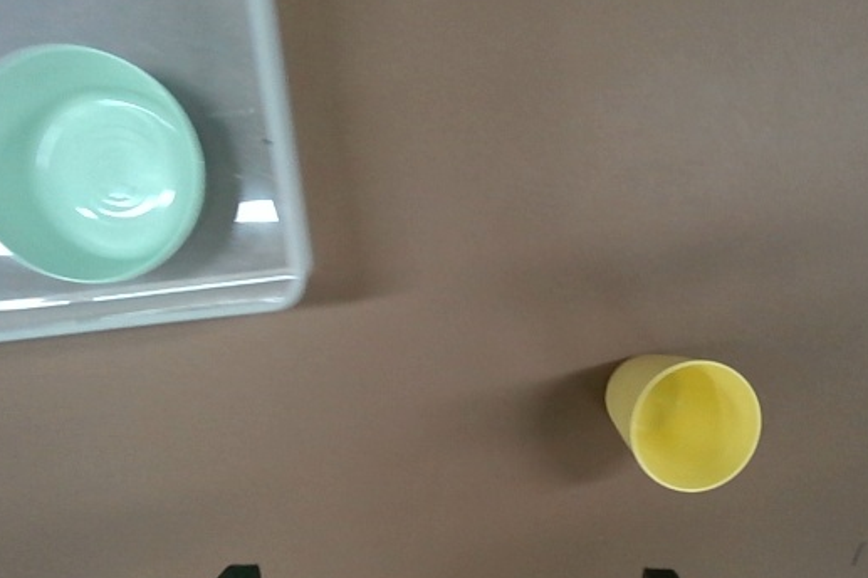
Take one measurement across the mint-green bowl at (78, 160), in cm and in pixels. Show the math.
True size ≈ 12.4 cm
Opposite edges: (78, 46), (78, 281)
Size in pixels = 281 − 46 = 235 px
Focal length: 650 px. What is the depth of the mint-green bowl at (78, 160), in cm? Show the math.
Depth = focal length × true size ÷ size in pixels = 650 × 12.4 ÷ 235 = 34.3 cm
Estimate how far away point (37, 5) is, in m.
0.361
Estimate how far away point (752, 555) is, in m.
0.475
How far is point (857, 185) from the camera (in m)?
0.437
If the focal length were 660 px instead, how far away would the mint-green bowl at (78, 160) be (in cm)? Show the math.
Depth = focal length × true size ÷ size in pixels = 660 × 12.4 ÷ 235 = 34.8 cm
